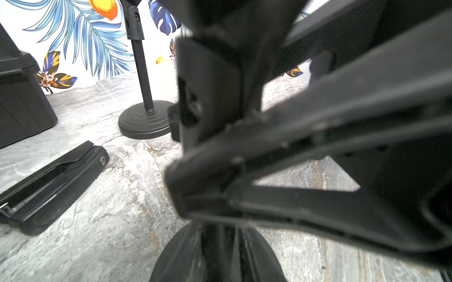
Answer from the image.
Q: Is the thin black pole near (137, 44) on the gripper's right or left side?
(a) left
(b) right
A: a
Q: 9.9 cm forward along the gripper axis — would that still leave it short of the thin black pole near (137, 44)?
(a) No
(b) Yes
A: b
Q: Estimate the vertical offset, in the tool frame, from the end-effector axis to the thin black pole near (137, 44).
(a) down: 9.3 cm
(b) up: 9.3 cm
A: b
